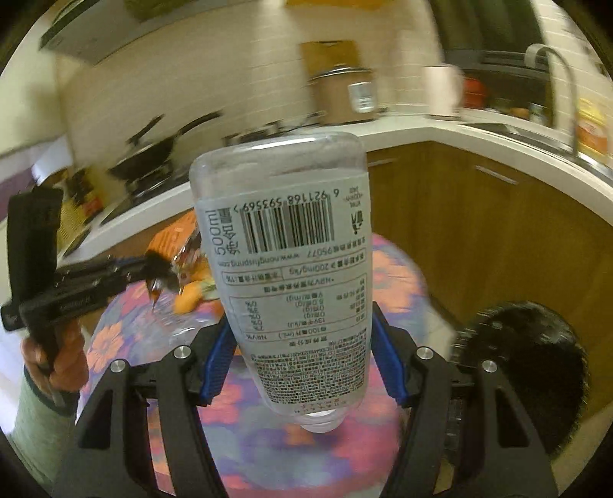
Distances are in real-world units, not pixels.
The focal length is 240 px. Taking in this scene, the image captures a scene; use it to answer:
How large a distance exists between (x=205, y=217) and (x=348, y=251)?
50 mm

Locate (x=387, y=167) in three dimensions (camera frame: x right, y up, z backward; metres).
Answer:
(0.255, 0.255, -0.676)

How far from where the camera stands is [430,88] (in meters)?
0.684

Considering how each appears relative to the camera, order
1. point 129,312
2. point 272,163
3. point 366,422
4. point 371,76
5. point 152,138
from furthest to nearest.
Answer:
point 152,138, point 371,76, point 129,312, point 366,422, point 272,163

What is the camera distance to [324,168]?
2.81 inches

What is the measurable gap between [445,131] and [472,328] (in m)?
0.597

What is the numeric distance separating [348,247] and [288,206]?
0.025 m

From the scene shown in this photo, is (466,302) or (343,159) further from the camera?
(466,302)

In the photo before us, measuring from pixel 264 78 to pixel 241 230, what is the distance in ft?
3.784

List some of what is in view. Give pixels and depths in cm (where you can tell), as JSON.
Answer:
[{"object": "black bin", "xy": [536, 383]}, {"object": "plastic bottle", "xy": [291, 268], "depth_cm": 7.8}]

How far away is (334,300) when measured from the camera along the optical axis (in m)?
0.084

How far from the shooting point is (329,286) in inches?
3.23

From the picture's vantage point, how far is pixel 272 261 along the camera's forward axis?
0.076 meters

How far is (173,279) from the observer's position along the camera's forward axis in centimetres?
19.1

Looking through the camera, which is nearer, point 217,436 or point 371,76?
point 217,436

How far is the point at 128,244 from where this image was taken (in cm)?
52.9

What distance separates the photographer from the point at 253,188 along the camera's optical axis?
71 mm

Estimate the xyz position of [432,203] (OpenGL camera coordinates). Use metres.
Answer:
(0.475, 0.169, -0.783)
